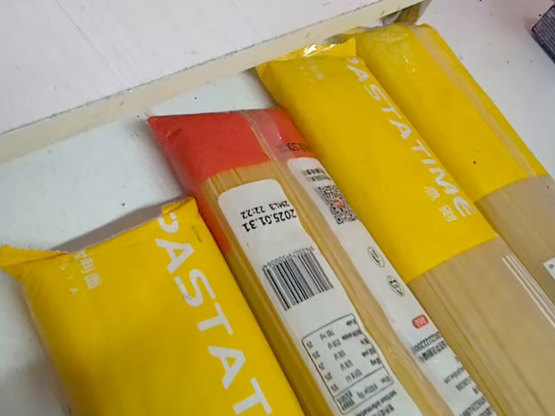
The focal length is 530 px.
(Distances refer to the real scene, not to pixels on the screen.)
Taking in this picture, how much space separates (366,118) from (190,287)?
160 millimetres

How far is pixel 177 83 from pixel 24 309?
10.6 cm

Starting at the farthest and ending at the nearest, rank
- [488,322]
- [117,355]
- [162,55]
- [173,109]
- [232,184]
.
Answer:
[173,109], [488,322], [232,184], [162,55], [117,355]

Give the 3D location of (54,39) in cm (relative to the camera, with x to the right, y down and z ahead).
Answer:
(-8.9, -6.3, 19.8)

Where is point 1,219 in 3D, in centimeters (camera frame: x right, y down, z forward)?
(-12.0, 0.4, 22.0)

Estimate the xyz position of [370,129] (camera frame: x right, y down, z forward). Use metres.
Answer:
(0.052, -0.044, 0.316)

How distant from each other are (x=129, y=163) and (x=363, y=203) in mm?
125

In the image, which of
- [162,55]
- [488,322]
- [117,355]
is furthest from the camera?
[488,322]

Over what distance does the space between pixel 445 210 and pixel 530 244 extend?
0.203ft

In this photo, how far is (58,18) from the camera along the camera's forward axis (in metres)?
0.205

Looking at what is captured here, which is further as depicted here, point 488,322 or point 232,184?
point 488,322

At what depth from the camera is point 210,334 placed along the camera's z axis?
8.08 inches

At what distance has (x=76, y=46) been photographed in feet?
0.659

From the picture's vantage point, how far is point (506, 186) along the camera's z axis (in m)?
0.342

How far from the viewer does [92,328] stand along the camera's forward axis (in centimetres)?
18.7

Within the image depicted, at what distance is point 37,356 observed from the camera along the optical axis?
200 millimetres

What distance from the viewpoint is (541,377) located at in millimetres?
268

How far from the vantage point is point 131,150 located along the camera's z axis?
0.270m

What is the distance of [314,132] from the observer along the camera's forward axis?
30.7 centimetres

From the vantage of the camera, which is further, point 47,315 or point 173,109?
point 173,109

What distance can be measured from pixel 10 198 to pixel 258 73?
167 mm

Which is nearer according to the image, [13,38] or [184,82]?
[13,38]

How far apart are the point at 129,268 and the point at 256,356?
2.31 inches
